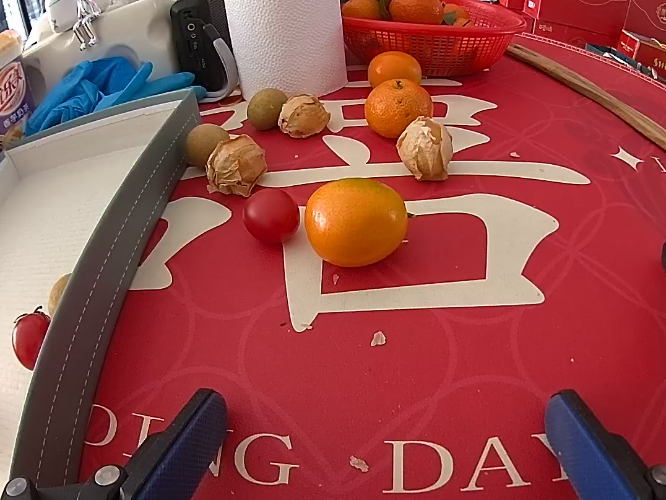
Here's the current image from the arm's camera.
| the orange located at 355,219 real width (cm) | 4 |
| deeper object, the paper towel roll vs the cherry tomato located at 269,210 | paper towel roll |
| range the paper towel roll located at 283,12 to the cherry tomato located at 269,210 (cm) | 15 |
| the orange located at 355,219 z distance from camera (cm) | 13 |
